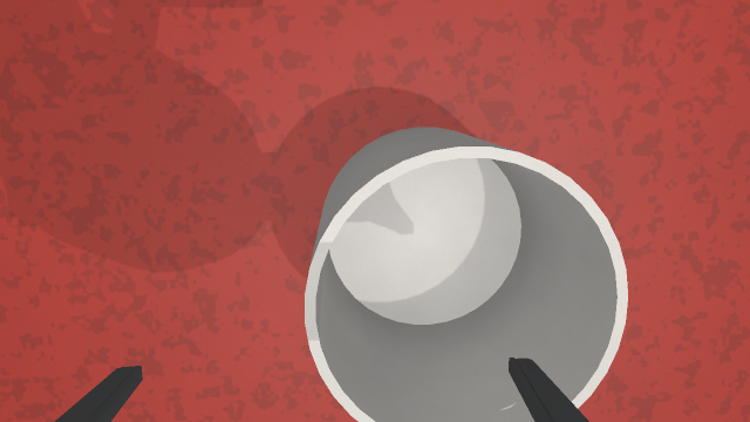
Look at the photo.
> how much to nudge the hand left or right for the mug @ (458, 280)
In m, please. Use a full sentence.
I need to move sideways to line up with the mug @ (458, 280), and the move is 0.050 m to the right.
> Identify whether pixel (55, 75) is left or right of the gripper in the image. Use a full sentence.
Relative to my fingers, pixel (55, 75) is on my left.
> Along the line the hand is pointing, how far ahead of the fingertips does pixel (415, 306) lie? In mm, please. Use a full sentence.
The remaining forward travel before the fingers are even with pixel (415, 306) is 100 mm.
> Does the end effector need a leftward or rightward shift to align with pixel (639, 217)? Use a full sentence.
The side of the gripper that pixel (639, 217) is on is the right.
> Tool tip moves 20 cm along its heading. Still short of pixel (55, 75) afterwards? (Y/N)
N.
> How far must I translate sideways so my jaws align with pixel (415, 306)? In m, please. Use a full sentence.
Relative to the jaws, the side-to-side position of pixel (415, 306) is 0.032 m to the right.
